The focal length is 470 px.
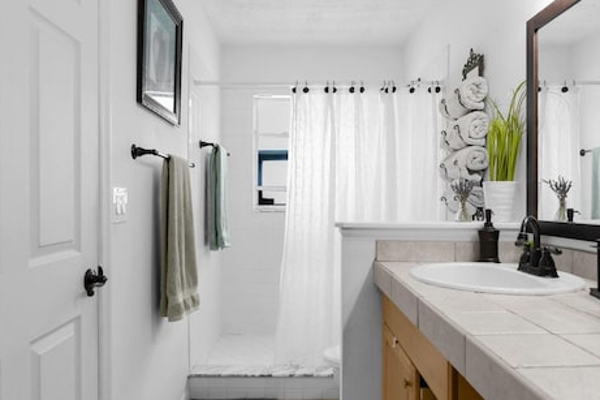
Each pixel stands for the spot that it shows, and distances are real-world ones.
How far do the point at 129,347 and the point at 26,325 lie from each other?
0.78 metres

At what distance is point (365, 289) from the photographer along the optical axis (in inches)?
71.7

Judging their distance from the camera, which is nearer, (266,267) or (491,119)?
(491,119)

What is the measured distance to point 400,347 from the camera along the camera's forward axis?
4.87 ft

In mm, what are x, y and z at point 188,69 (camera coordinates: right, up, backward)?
(-639, 742, -2710)

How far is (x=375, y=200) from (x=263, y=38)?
1709mm

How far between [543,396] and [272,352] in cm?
289

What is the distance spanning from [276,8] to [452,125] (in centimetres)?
149

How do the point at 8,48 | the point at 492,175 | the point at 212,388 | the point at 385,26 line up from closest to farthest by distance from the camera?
the point at 8,48
the point at 492,175
the point at 212,388
the point at 385,26

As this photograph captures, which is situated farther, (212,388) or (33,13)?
(212,388)

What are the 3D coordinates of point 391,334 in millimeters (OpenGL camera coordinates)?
(323, -475, -1636)

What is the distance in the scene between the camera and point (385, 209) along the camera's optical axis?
2.83m

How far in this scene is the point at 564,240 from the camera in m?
1.61

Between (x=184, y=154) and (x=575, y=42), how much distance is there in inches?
74.7

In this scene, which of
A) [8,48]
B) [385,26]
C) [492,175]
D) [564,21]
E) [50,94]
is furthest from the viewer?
[385,26]

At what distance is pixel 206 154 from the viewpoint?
319 cm

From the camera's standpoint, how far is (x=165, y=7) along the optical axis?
2.16m

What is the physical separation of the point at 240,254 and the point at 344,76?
1711 mm

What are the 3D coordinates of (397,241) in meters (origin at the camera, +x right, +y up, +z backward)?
(0.39, -0.17, -1.84)

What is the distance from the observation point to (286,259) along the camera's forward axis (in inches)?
114

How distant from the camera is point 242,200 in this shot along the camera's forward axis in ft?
12.7

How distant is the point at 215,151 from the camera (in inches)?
121

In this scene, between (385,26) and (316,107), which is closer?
(316,107)
